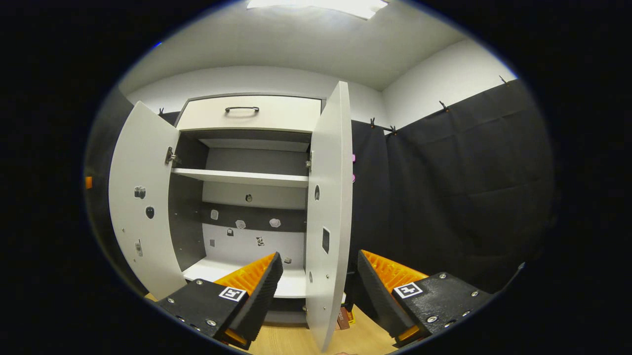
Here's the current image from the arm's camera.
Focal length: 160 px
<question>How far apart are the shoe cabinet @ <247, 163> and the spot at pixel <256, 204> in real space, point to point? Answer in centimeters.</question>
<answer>Around 22.4 centimeters.</answer>
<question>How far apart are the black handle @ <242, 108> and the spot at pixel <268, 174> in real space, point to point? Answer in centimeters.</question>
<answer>Around 29.0 centimeters.</answer>
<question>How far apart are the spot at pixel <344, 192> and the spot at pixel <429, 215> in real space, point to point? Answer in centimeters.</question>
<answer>Around 93.5 centimeters.</answer>
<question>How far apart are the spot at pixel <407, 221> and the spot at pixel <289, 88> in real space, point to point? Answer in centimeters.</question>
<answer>Around 231.5 centimeters.</answer>
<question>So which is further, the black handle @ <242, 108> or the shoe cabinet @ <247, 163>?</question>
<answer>The shoe cabinet.</answer>
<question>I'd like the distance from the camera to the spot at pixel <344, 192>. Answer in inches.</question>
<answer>Around 7.7 inches.</answer>
